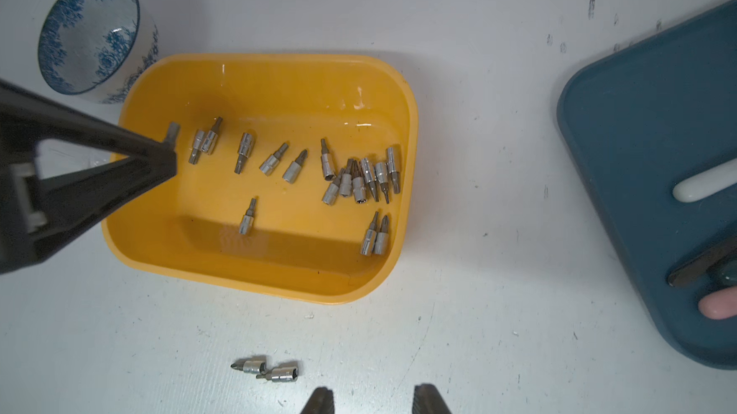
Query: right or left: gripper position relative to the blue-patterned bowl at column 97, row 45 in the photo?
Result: right
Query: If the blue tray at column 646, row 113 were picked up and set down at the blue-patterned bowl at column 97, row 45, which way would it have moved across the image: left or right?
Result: left
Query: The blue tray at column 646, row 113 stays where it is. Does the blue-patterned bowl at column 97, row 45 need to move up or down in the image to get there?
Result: down
